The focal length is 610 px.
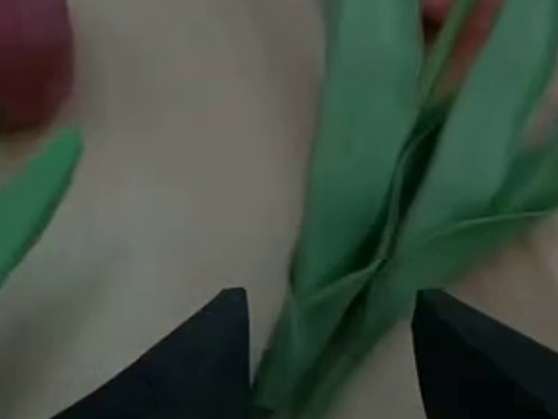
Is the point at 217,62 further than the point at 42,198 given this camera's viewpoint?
Yes

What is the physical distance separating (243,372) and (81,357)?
0.041 metres

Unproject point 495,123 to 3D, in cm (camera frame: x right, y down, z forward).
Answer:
(4.6, -1.8, 12.9)

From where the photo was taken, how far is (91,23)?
161mm

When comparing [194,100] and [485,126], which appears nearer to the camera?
[485,126]

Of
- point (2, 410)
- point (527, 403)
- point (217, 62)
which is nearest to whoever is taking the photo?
point (527, 403)

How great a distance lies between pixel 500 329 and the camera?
8.7 cm

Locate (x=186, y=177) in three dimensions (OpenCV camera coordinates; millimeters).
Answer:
(-21, -7, 138)

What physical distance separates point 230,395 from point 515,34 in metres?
0.099

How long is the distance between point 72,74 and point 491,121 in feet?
0.310

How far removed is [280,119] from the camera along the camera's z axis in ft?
0.488

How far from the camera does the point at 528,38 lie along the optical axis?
13.1 centimetres

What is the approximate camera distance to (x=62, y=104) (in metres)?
0.146

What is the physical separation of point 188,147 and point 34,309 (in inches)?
1.93

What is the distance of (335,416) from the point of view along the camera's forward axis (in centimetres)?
11.3

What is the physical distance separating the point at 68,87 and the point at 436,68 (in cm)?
8.7

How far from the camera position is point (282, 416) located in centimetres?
11.2

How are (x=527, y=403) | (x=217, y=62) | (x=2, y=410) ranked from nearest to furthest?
1. (x=527, y=403)
2. (x=2, y=410)
3. (x=217, y=62)

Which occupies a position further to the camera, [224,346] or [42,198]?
[42,198]

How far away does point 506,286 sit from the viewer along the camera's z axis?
0.130 m

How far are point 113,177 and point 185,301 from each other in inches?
1.35

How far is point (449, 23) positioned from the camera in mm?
147

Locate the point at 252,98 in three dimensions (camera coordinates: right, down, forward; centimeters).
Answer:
(-0.7, -2.7, 15.1)
